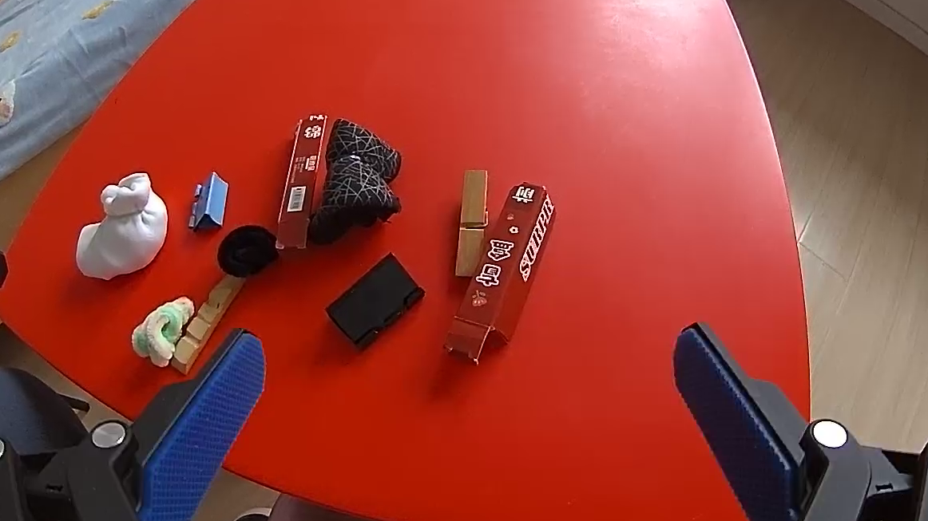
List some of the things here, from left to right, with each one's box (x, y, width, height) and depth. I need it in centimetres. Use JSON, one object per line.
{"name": "green white scrunchie", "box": [131, 297, 64, 70], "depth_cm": 19.2}
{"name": "blue plastic clip", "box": [188, 172, 40, 59], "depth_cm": 24.8}
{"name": "red cardboard box", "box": [276, 115, 51, 134], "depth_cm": 24.8}
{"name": "black rectangular box", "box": [327, 254, 97, 95], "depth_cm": 21.6}
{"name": "red cardboard box", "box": [446, 184, 108, 179], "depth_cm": 20.6}

